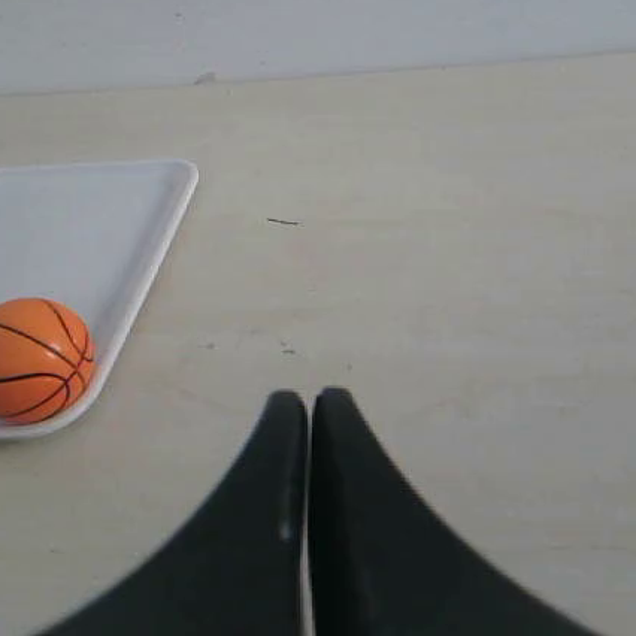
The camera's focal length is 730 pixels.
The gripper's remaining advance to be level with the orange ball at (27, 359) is 19.9 cm.
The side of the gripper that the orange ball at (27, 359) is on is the left.
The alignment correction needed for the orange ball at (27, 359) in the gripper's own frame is 12.8 cm to the left and 9.4 cm down.
